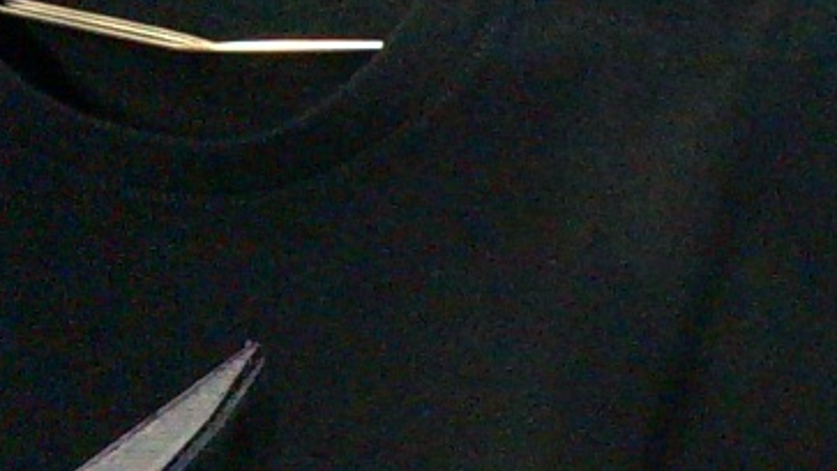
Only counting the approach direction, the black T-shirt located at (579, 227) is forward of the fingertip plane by 148 mm.
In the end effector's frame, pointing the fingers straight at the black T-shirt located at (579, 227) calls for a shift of 3 mm to the left and 69 mm down.
